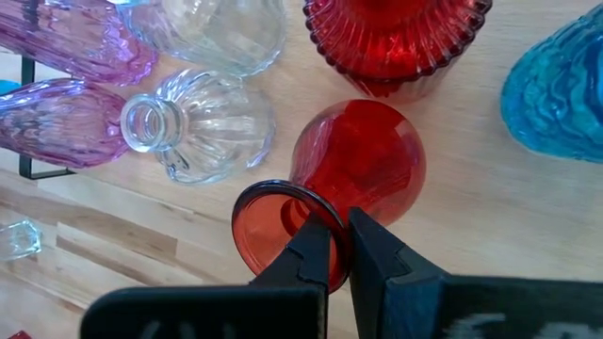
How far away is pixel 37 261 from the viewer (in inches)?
20.23

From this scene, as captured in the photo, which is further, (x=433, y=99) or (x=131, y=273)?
(x=131, y=273)

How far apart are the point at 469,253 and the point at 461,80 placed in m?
0.100

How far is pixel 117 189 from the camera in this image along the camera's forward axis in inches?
17.49

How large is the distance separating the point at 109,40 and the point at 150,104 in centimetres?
9.2

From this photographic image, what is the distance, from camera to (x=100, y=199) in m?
0.456

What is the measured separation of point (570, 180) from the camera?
15.9 centimetres

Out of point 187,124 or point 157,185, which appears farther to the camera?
point 157,185

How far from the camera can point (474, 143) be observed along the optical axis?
17.1 cm

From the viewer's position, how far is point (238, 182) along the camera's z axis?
221 millimetres

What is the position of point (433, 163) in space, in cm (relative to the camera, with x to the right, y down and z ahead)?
(7.4, -0.3, 17.9)

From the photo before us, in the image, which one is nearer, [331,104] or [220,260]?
[331,104]

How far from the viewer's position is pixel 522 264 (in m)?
0.171

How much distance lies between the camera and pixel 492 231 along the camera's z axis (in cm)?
17.4

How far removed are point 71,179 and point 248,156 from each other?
435 mm

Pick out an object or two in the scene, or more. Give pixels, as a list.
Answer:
- round red glass vase (363,169)

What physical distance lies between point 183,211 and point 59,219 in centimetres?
24.3

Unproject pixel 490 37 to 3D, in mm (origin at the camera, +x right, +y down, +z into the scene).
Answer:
(98, -71, 163)
